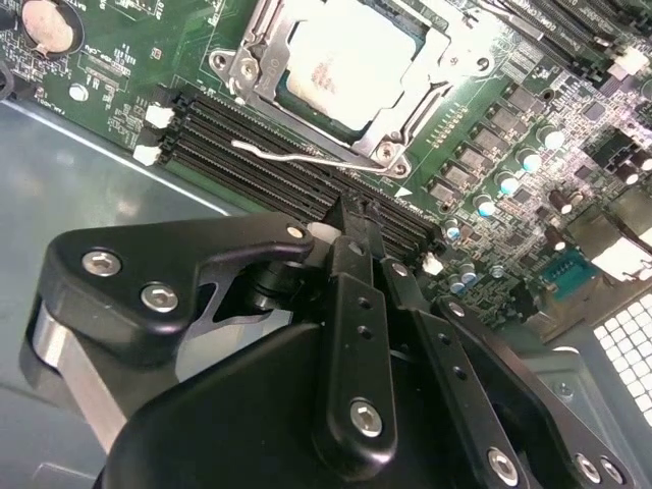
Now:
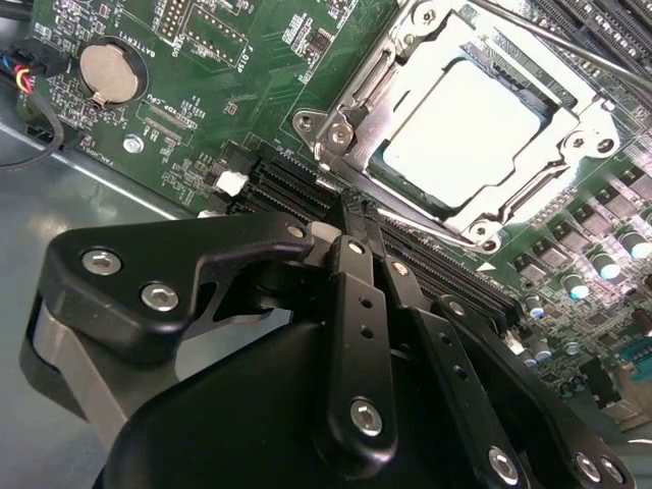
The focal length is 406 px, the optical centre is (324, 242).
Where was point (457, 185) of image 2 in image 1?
[357, 108]
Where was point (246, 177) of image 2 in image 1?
[170, 111]
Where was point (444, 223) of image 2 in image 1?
[353, 148]
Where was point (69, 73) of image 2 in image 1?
[17, 30]
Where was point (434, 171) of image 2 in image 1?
[333, 96]
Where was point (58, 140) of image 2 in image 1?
[9, 87]
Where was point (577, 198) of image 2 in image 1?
[470, 117]
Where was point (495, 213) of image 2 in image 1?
[398, 136]
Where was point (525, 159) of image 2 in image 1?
[410, 80]
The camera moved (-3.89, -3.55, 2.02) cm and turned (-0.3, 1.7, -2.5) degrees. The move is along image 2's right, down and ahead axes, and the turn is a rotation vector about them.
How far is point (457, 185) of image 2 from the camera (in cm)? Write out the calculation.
In image 1: (357, 108)
Lens distortion: small
Without the rotation = (357, 108) rotated by (0.3, -1.7, 2.5) degrees = (351, 107)
Disparity in x = 351 - 457 = -106 px
Pixels from centre = 351 - 324 = 27 px
Depth = (focal length * move right - pixels from centre * move ahead) / disparity = (406 * (-3.89) - 27 * 2.02) / (-106) = (-1579.34 - 54.54) / (-106) = -1633.88 / (-106) = 15.4 cm
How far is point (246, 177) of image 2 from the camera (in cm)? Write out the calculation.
In image 1: (170, 111)
Lens distortion: small
Without the rotation = (170, 111) rotated by (0.3, -1.7, 2.5) degrees = (162, 100)
Disparity in x = 162 - 246 = -84 px
Pixels from centre = 162 - 324 = -162 px
Depth = (focal length * move right - pixels from centre * move ahead) / disparity = (406 * (-3.89) - (-162) * 2.02) / (-84) = (-1579.34 - (-327.24)) / (-84) = -1252.1 / (-84) = 14.9 cm
